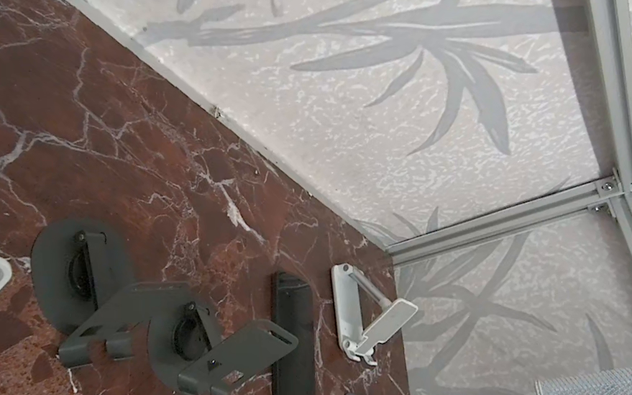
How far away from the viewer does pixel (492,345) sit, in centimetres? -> ~80.4 cm.
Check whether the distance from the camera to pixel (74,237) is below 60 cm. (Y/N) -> Y.
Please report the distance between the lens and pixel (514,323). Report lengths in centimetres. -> ~80.0 cm.
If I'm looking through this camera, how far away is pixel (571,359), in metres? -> ~0.742 m.
